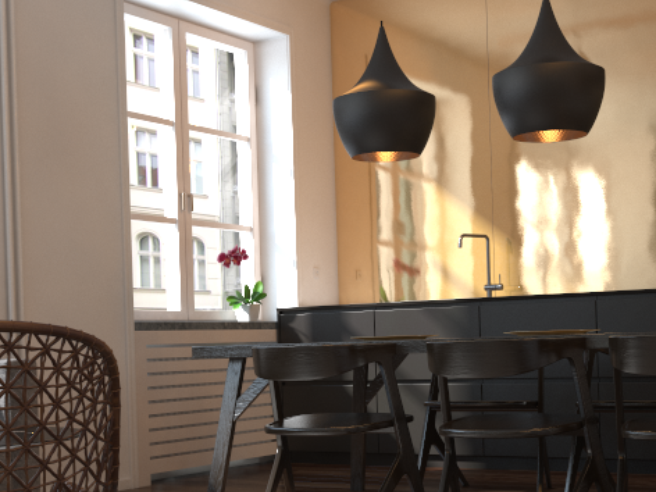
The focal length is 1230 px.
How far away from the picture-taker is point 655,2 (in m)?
6.64

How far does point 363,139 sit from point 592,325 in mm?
1835

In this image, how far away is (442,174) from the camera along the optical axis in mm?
7273

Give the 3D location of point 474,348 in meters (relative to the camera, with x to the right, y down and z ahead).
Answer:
(0.45, 0.31, 3.74)

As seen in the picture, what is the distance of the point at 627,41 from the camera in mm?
6711

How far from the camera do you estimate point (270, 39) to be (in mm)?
7410

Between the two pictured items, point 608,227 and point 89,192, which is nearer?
point 89,192

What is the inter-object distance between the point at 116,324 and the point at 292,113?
198cm

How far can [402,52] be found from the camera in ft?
24.5

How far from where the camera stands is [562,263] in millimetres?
6837

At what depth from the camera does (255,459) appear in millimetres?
7018

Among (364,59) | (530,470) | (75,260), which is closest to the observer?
(75,260)

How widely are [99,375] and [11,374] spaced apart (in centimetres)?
304

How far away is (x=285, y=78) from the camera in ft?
24.1

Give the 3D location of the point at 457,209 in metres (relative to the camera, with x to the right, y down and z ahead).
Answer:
(0.76, -0.21, 7.21)

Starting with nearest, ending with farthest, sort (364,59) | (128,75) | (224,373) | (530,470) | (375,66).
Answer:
(375,66) → (530,470) → (224,373) → (364,59) → (128,75)

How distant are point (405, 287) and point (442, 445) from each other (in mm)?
2021

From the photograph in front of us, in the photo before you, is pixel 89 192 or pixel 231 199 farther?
pixel 231 199

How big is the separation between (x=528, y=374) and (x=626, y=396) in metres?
0.51

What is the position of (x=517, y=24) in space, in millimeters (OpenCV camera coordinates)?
(1072, -1245, 7070)

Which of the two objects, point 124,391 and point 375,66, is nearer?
point 375,66

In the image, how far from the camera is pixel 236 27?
7117mm

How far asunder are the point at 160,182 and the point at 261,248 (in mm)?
45250
